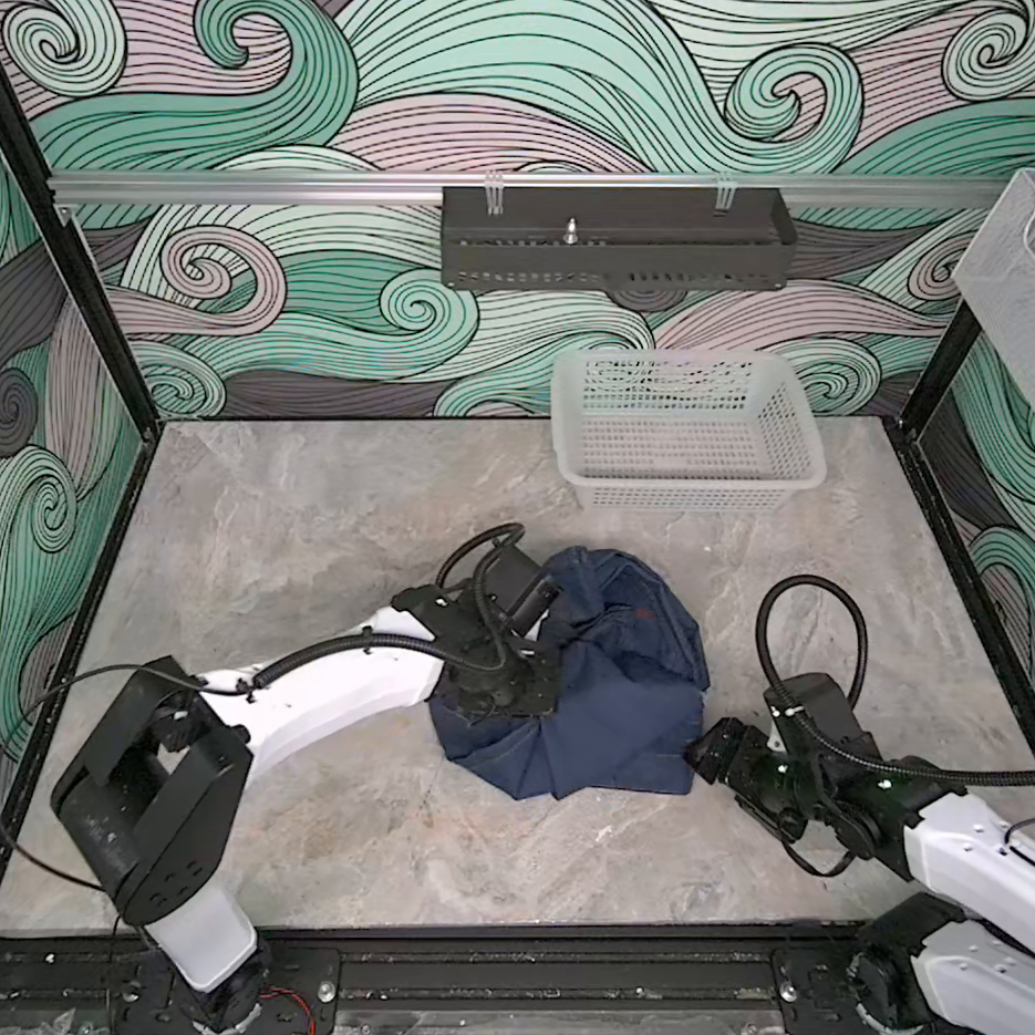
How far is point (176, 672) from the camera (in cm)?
48.0
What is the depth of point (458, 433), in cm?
123.7
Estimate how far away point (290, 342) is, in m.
1.185
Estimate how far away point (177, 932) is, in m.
0.548
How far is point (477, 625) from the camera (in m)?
0.650
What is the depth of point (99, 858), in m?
0.453
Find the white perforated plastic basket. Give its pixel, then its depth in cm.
(635, 428), 123.9 cm
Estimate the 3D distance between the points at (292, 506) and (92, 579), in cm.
29.0
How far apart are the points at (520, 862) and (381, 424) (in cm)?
68.0
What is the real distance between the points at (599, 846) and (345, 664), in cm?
44.7
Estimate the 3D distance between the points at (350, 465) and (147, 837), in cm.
78.4
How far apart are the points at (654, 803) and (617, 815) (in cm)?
4.4
